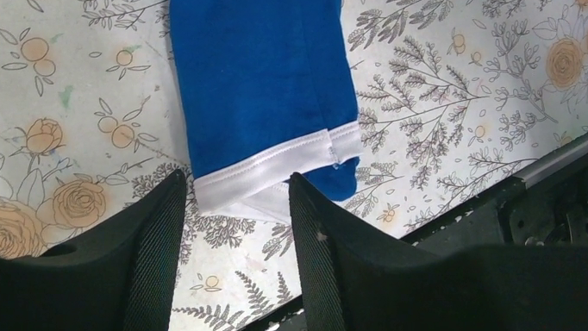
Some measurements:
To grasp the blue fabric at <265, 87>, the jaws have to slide right.
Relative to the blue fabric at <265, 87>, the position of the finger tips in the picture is lower.
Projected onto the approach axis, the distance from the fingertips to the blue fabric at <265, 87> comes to 72 mm.
